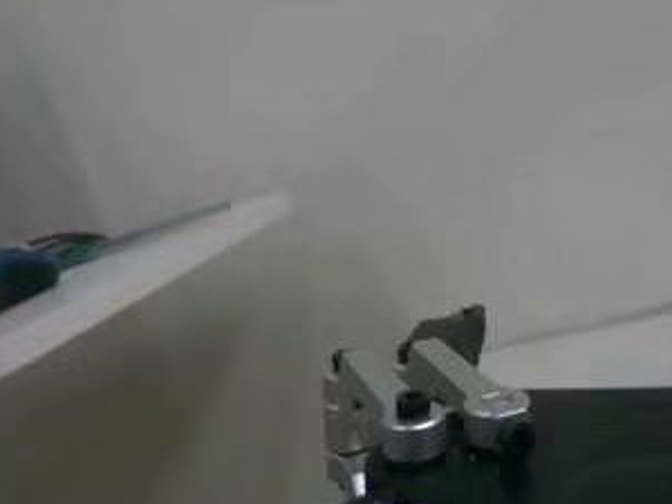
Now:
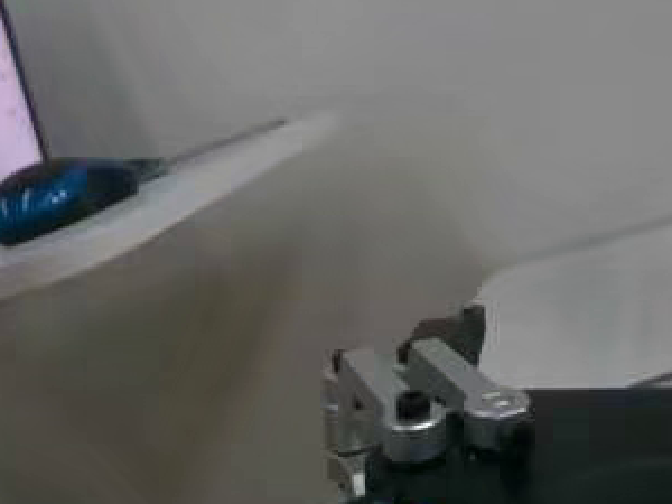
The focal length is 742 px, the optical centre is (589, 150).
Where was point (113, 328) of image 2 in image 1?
[35, 406]
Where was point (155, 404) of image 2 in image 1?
[74, 490]
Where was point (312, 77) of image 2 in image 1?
[266, 156]
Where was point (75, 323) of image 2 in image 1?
out of view
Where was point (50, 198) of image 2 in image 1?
out of view
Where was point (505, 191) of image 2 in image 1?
[457, 281]
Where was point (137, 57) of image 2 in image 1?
[87, 126]
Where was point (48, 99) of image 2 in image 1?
out of view
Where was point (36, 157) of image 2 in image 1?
out of view
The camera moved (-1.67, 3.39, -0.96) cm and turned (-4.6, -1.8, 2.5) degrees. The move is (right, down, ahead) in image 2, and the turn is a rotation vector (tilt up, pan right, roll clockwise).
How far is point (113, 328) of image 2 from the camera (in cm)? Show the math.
Same point in image 1: (35, 406)
Lens distortion: too large to triangulate
Estimated depth ~ 85.6 cm
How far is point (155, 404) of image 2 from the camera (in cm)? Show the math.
Same point in image 1: (74, 490)
Lens distortion: too large to triangulate
Estimated depth ~ 87.7 cm
